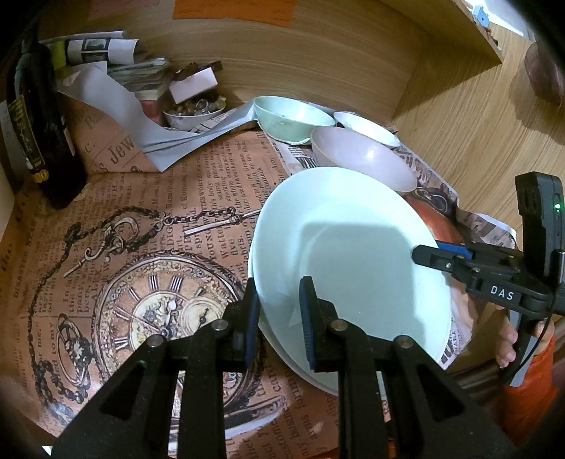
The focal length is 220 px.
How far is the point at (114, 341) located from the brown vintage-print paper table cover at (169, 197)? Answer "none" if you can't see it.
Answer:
The brown vintage-print paper table cover at (169, 197) lies at a distance from the point at (114, 341) of about 157 mm.
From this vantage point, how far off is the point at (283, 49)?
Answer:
The point at (283, 49) is at a depth of 303 mm.
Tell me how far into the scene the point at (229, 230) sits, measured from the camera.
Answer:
The distance from the camera to the point at (229, 230) is 200 mm.
